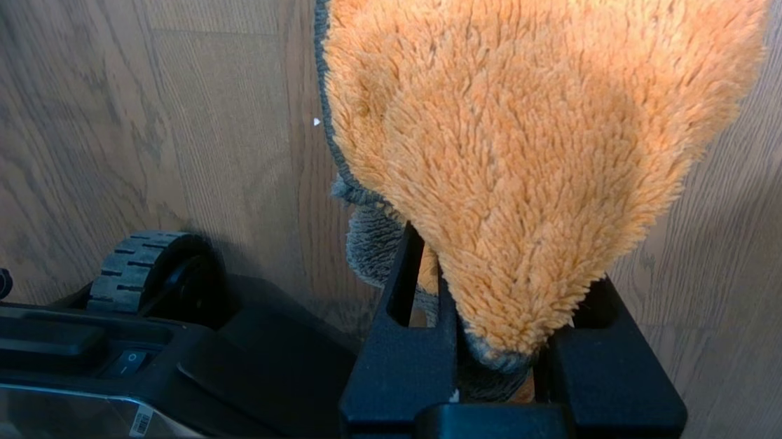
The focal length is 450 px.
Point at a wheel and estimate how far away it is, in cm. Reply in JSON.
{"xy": [151, 255], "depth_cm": 44.0}
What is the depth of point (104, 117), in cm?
47.1
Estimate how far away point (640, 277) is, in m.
0.480
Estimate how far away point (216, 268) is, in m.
0.533
